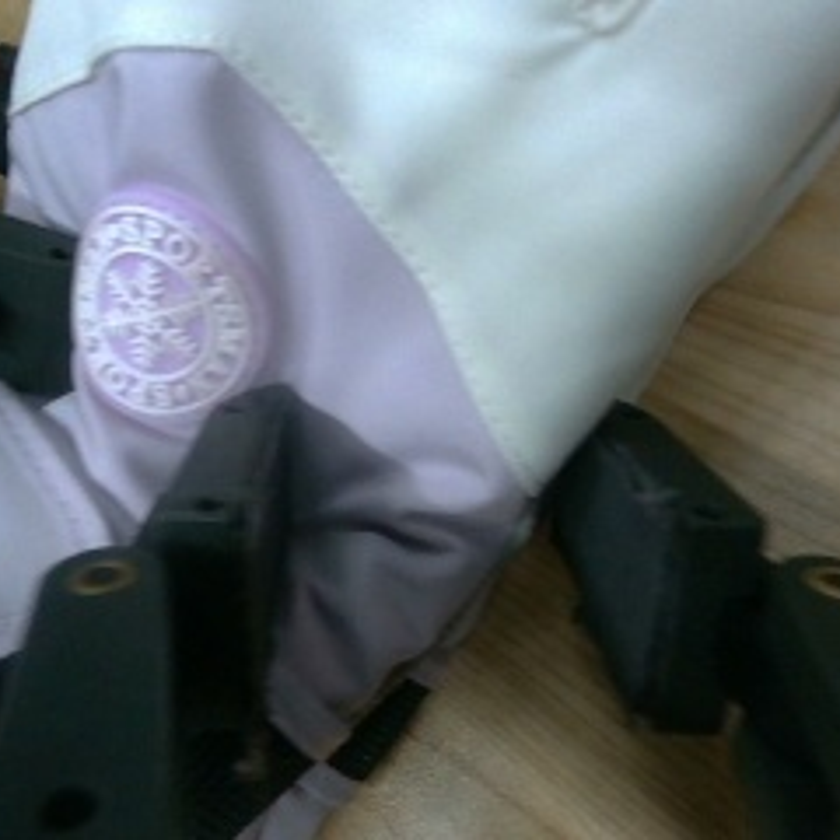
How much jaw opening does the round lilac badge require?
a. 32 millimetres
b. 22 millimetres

b

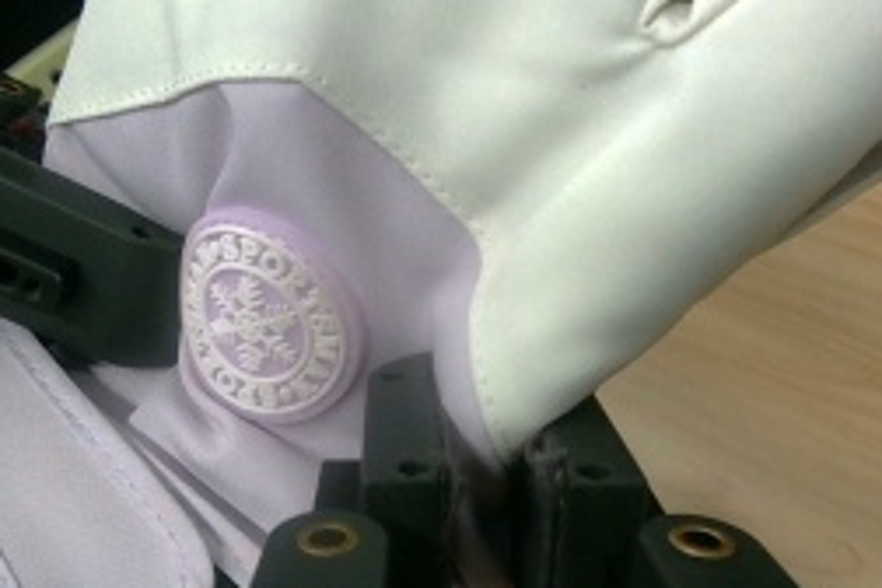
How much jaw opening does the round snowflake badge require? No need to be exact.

22 millimetres

